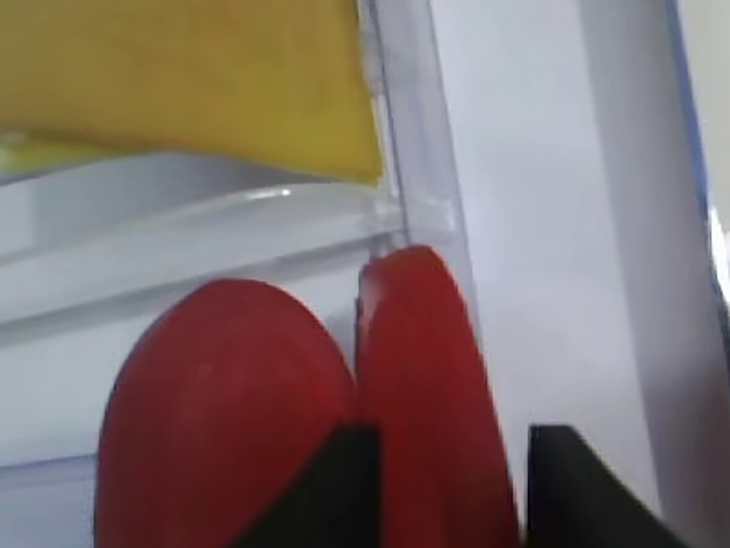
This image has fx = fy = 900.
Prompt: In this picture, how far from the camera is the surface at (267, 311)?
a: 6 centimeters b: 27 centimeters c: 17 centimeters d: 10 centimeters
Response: c

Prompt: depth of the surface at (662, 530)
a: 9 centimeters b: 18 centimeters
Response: a

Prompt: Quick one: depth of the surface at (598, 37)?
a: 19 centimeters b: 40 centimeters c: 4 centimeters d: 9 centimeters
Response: a

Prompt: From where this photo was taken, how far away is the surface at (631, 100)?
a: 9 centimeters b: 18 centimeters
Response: b

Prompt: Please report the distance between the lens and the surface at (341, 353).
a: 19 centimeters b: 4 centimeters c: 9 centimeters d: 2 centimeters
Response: a

